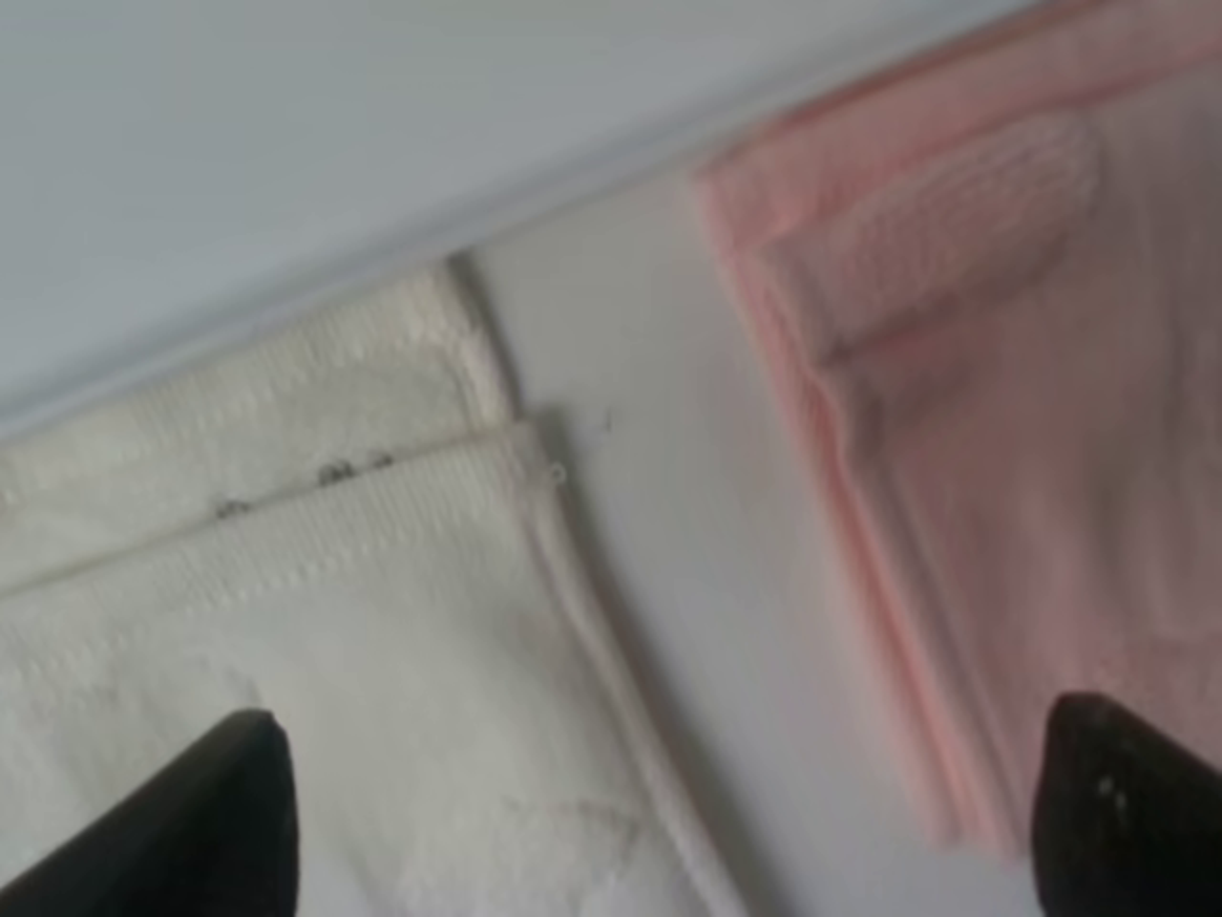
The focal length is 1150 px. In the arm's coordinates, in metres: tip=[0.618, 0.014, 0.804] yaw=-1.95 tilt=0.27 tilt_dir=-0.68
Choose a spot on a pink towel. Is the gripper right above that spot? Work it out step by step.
Pink towel: pixel (1012, 480)
Where the gripper would land: (612, 607)
Gap right in the image ≈ 0.063 m
Gap up in the image ≈ 0.018 m
Image right, in the arm's axes = (cos(yaw), sin(yaw)) = (cos(-1.95), sin(-1.95)) = (-0.370, -0.929)
Image up, in the arm's axes = (-sin(yaw), cos(yaw)) = (0.929, -0.370)
Move = gap right × image right + gap up × image up = 0.063 × (-0.370, -0.929) + 0.018 × (0.929, -0.370) = (-0.007, -0.065) m
New position = tip + move = (0.618, 0.014) + (-0.007, -0.065) = (0.611, -0.051) m
Distance to move = √((-0.007)² + (-0.065)²) = 0.065 m
Lined up (within 0.02 m)? 0.065 ≥ 0.02, so no
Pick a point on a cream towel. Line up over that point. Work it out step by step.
Cream towel: pixel (346, 652)
Where the gripper would land: (612, 607)
Gap right in the image ≈ -0.041 m
Gap up in the image ≈ -0.006 m
Image right, in the arm's axes = (cos(yaw), sin(yaw)) = (cos(-1.95), sin(-1.95)) = (-0.370, -0.929)
Image up, in the arm's axes = (-sin(yaw), cos(yaw)) = (0.929, -0.370)
Move = gap right × image right + gap up × image up = -0.041 × (-0.370, -0.929) + (-0.006) × (0.929, -0.370) = (0.010, 0.040) m
New position = tip + move = (0.618, 0.014) + (0.010, 0.040) = (0.628, 0.054) m
Distance to move = √(0.010² + 0.040²) = 0.041 m
Already lined up (within 0.02 m)? 0.041 ≥ 0.02, so no
